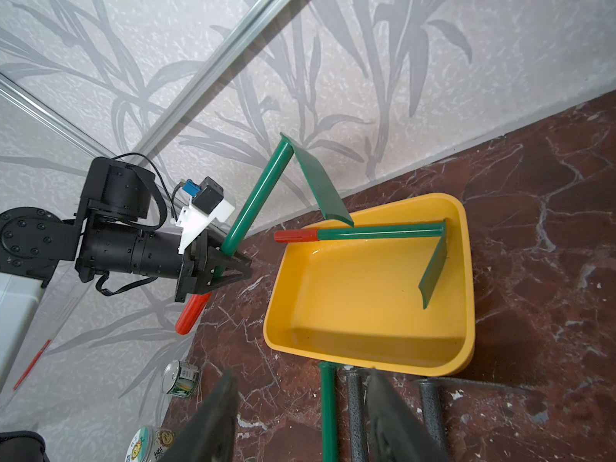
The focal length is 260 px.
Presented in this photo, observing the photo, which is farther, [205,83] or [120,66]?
[120,66]

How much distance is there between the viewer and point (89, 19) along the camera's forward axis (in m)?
0.479

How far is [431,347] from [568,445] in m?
0.143

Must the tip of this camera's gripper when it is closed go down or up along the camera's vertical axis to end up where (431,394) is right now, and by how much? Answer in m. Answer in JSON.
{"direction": "down", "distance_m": 0.135}

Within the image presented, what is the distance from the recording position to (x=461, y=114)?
1.650 ft

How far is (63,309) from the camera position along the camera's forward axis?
60.2 centimetres

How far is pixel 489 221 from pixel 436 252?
0.352 ft

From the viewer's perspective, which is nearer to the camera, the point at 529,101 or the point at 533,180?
the point at 533,180

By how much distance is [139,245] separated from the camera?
1.041ft

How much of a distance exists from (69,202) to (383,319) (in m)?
0.811

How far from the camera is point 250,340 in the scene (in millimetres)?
612

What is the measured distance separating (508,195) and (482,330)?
0.205 metres

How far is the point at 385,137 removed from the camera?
0.567 metres

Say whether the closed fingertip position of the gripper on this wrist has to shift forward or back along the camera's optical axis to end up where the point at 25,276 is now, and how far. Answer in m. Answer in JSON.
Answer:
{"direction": "forward", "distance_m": 0.156}

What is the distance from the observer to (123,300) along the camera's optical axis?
2.300ft

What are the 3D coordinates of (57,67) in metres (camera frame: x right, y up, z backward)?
(-0.556, 0.340, -0.562)

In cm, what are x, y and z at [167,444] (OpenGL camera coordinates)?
(-30.3, -43.0, -54.7)

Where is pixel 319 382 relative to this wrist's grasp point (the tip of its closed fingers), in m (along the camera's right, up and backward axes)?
(0.021, -0.196, -0.357)

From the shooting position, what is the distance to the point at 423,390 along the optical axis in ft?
1.072

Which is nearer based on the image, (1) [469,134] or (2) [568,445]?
(2) [568,445]

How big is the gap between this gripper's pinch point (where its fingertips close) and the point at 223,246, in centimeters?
30.1

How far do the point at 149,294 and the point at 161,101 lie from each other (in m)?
0.500

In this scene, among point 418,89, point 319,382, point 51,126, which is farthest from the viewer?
point 51,126

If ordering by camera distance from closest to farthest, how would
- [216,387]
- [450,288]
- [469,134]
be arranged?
[216,387] → [450,288] → [469,134]

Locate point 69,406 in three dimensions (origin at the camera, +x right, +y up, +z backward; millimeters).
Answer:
(-547, -375, -575)

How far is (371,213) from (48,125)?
2.784 ft

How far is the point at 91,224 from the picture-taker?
30.0 centimetres
